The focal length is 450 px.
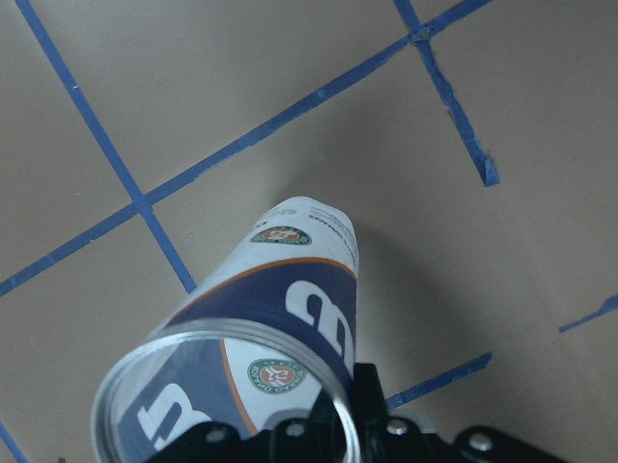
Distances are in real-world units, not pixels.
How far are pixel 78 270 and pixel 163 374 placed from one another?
0.827ft

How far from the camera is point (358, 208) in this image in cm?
34.0

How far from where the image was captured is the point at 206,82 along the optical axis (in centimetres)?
33.7

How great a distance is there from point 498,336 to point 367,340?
0.10 m

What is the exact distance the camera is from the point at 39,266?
1.248 feet

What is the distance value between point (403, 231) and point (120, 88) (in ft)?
0.80

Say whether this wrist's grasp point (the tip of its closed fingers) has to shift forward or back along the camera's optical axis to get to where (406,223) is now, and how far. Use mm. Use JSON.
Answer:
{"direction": "forward", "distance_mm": 177}

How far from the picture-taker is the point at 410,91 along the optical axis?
32.1 centimetres

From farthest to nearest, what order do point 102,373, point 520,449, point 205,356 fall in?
point 102,373
point 205,356
point 520,449

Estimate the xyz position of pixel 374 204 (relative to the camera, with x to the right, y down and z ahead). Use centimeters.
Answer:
(4.6, -1.9, 33.8)

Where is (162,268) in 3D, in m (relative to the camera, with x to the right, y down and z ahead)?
(-0.124, 0.031, 0.367)

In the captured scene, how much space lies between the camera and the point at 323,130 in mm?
333

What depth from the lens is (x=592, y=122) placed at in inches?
12.21

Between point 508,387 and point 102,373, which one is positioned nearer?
point 508,387

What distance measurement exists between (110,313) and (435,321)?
269 mm

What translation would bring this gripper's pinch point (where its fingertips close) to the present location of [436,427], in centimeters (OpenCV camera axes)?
(8.9, 10.2, 20.3)

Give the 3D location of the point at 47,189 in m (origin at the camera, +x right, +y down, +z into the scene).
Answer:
(-0.219, -0.034, 0.367)

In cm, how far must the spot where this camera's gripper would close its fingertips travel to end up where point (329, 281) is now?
4.5

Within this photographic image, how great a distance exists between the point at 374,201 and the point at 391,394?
159mm

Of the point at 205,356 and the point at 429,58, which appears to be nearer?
the point at 205,356

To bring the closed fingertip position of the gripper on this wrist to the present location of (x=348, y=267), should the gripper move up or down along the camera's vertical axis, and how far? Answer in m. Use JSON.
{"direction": "up", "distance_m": 0.040}

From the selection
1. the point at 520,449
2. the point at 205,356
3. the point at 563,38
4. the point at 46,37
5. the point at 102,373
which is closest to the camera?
the point at 520,449

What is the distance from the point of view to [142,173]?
13.98 inches

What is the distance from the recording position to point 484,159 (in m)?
0.32

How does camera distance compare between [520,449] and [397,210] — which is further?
[397,210]

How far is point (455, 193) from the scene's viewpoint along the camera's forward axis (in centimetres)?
32.9

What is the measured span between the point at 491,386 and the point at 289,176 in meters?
0.23
